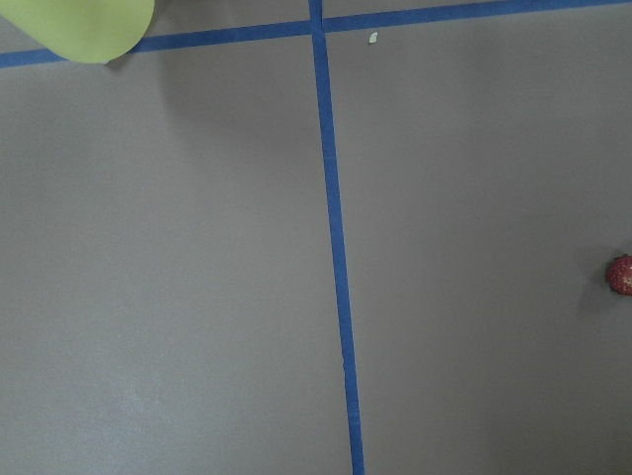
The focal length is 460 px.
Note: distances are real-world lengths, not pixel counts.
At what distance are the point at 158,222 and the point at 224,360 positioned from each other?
121 mm

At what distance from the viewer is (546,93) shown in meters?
0.34

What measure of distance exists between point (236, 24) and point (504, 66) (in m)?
0.20

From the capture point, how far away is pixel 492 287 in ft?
1.18

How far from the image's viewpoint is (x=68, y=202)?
35.1 centimetres

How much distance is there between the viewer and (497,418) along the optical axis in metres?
0.38

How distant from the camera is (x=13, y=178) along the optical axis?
34.8cm

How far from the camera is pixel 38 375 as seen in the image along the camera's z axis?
14.69 inches

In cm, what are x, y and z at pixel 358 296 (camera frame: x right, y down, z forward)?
(3.3, 4.7, 36.2)

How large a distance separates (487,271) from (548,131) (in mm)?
113

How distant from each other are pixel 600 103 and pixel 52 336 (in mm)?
458

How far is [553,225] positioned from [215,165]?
0.26 meters

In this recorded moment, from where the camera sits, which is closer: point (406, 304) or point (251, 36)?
point (251, 36)

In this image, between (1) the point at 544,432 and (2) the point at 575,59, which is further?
(1) the point at 544,432

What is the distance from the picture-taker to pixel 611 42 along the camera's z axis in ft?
1.09

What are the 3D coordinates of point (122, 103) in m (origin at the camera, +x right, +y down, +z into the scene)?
(-0.143, -0.099, 0.340)

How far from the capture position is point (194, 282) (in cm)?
36.0

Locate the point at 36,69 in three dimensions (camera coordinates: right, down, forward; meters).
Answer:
(-0.205, -0.122, 0.336)

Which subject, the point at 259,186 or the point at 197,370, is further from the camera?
the point at 197,370

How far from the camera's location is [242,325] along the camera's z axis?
0.37 meters

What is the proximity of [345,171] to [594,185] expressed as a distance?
189 millimetres
